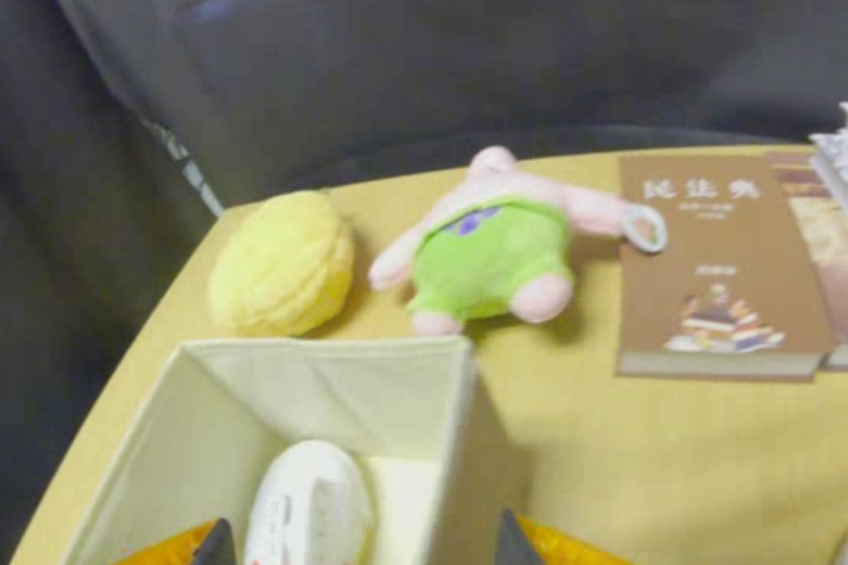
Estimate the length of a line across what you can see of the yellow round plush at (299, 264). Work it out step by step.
True size ≈ 14.2 cm
Edges: (215, 264), (352, 264)
Apparent size = 352 − 215 = 137 px
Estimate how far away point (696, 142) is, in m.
0.579
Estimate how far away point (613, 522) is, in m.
0.296
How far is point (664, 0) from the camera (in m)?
0.441
